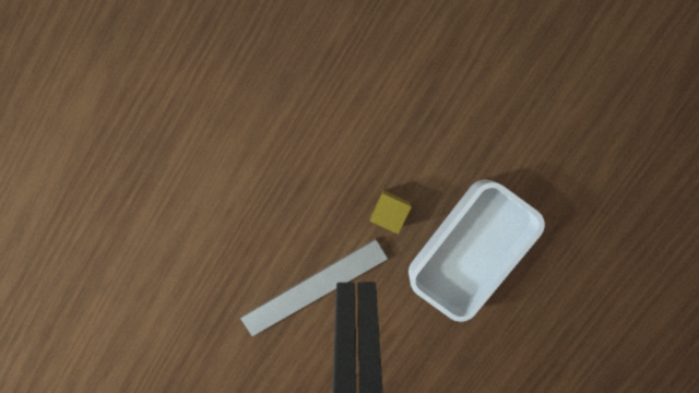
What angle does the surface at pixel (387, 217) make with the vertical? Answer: 90°
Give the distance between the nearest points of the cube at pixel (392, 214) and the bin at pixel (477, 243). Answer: 3 centimetres
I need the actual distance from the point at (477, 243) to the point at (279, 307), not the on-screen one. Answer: 18 centimetres
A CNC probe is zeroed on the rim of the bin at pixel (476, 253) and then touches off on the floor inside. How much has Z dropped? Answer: 2 centimetres
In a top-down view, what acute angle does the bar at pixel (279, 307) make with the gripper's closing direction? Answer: 31°
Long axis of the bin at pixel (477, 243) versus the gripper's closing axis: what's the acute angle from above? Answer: 53°
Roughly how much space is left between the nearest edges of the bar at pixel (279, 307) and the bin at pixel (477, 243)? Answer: 2 centimetres
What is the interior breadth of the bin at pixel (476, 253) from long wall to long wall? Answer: 5 centimetres
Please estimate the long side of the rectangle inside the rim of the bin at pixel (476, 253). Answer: 10 centimetres
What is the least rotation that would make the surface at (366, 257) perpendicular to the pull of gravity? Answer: 0°
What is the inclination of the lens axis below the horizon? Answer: 81°
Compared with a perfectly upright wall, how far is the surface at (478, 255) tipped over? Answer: 90°
